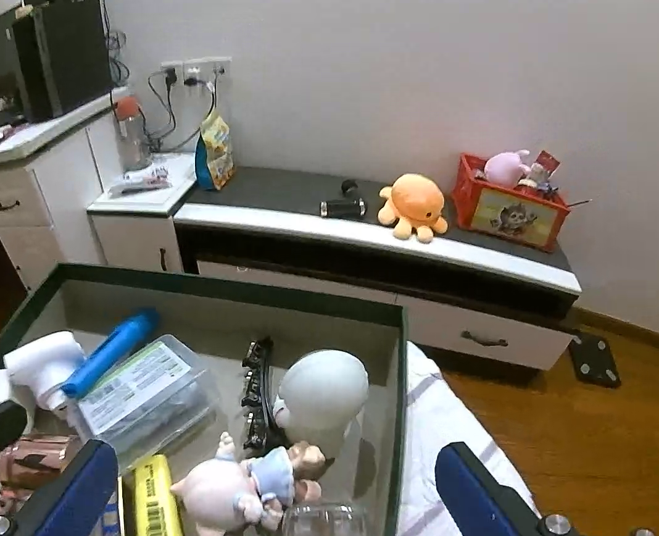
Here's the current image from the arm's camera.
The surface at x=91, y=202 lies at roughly 101cm from the camera.
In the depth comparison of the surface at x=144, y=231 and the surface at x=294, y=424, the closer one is the surface at x=294, y=424.
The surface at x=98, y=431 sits 17cm from the camera.
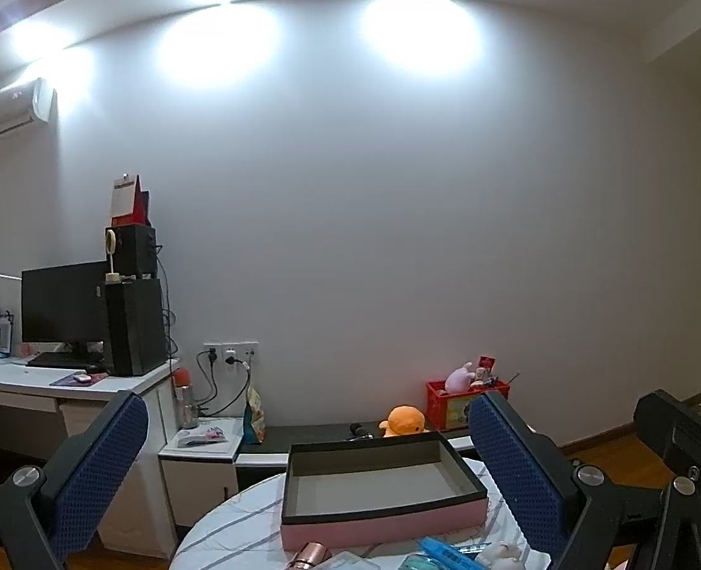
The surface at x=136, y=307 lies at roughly 131cm from the camera.
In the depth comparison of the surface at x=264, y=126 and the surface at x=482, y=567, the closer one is the surface at x=482, y=567.
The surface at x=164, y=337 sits 152cm from the camera.
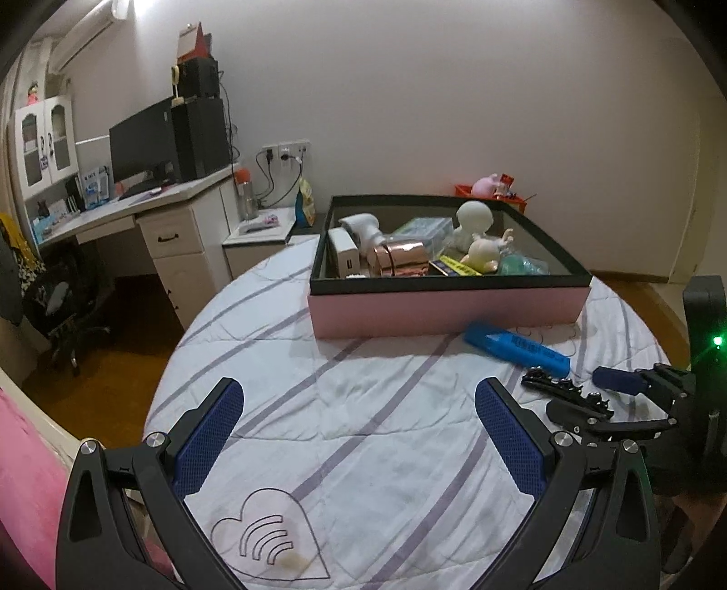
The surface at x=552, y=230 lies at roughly 142cm from the camera.
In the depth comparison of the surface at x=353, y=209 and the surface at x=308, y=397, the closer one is the surface at x=308, y=397.
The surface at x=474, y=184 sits 121cm from the camera.
